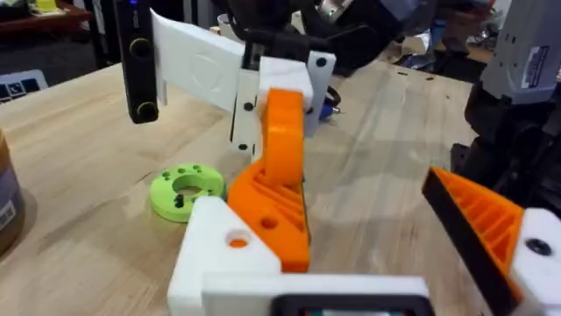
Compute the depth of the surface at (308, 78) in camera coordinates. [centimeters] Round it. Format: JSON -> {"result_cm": 20}
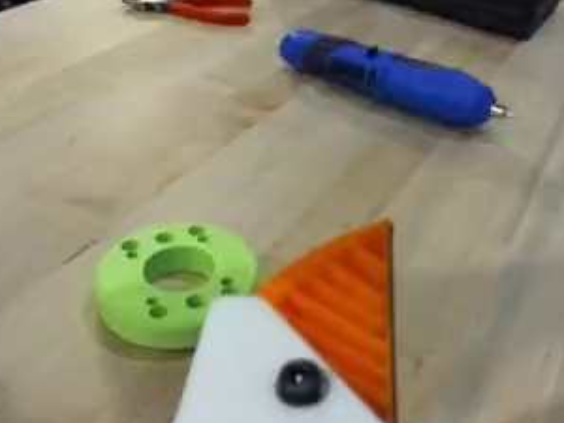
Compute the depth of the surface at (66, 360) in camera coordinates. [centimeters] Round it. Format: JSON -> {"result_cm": 37}
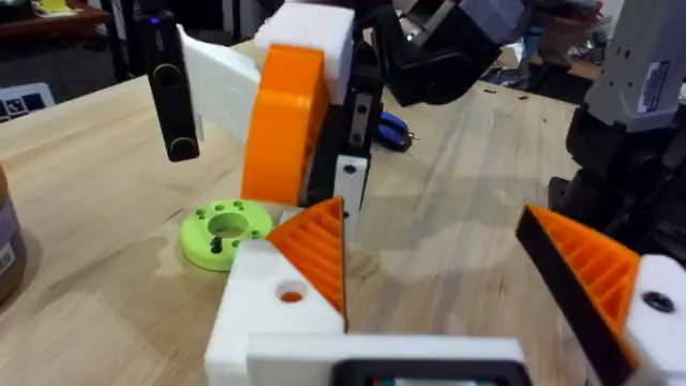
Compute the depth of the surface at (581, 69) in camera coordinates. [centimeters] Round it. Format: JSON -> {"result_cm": 156}
